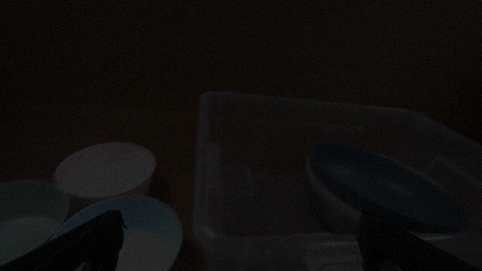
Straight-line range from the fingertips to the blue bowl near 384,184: 386 millimetres.
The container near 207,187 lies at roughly 186 millimetres from the camera.
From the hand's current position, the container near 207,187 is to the left.
